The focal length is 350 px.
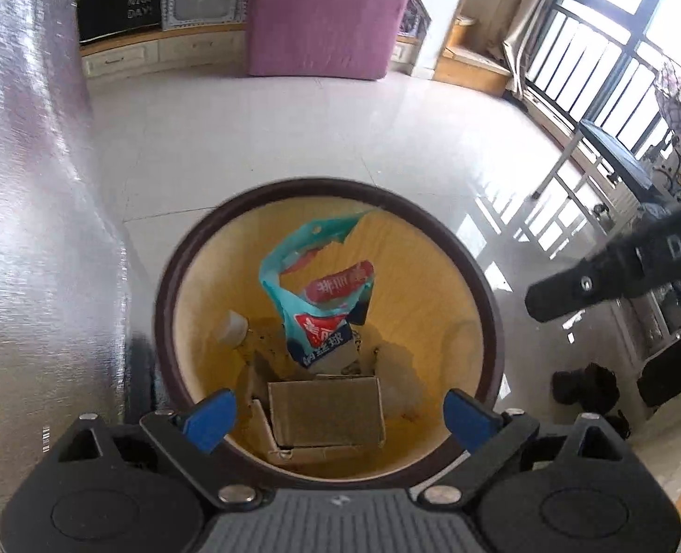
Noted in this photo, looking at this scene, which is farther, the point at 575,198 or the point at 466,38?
the point at 466,38

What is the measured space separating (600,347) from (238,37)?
2.088 meters

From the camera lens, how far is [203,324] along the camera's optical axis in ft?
0.850

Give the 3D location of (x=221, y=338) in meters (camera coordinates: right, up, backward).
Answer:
(-0.103, -0.052, -0.288)

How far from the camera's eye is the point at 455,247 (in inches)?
11.19

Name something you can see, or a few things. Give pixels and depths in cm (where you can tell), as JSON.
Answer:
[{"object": "purple block", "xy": [327, 23], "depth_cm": 131.3}, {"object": "window railing", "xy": [597, 42]}, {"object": "silver foil mat", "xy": [28, 205]}, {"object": "cardboard box", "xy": [327, 415], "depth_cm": 23.1}, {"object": "teal snack wrapper", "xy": [322, 298], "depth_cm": 28.1}]

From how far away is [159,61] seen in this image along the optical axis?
4.542 ft

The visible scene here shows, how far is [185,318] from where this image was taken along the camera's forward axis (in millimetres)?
227

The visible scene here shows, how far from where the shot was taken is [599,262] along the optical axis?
0.308ft

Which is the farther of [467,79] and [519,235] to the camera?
[467,79]

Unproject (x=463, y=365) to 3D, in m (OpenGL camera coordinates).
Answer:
(0.099, -0.069, -0.260)

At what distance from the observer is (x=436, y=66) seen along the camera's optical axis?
1816mm

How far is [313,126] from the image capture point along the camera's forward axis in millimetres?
1269

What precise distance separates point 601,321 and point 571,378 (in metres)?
0.430

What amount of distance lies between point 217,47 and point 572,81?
7.096ft

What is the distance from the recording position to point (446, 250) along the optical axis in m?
0.289

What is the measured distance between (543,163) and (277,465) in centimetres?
195.2

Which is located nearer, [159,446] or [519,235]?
[159,446]
